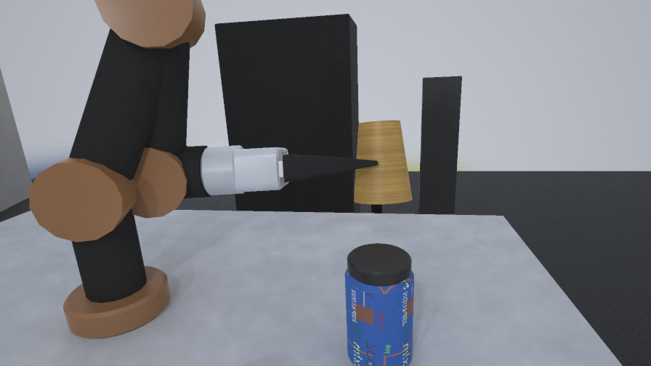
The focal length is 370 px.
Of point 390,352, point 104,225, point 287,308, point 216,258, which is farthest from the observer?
point 216,258

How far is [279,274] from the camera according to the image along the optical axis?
1.854ft

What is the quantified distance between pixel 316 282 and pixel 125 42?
384mm

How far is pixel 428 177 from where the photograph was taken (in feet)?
7.627

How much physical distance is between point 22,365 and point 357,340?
369mm

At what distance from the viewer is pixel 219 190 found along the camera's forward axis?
19.25 inches

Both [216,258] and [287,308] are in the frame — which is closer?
[287,308]

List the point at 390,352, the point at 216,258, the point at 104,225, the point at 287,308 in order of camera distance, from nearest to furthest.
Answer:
the point at 390,352 → the point at 104,225 → the point at 287,308 → the point at 216,258

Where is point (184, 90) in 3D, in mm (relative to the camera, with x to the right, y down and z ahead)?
(-171, -112, 446)

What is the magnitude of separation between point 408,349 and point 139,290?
0.341 metres

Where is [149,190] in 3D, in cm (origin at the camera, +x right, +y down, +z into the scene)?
(-22.2, 1.0, 46.4)

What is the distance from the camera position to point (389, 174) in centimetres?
47.1

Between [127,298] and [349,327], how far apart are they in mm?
285

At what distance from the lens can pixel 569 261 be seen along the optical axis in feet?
7.468

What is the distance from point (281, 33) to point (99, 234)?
53.75 inches

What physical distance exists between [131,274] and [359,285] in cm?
30.0

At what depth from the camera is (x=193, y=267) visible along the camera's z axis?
59.9 centimetres

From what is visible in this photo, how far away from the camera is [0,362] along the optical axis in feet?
1.345

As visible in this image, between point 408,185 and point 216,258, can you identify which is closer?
point 408,185

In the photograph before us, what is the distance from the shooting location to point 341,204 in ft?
5.771

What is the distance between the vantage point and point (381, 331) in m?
0.346

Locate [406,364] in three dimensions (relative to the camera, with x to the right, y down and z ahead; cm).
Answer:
(8.1, 18.2, 36.8)
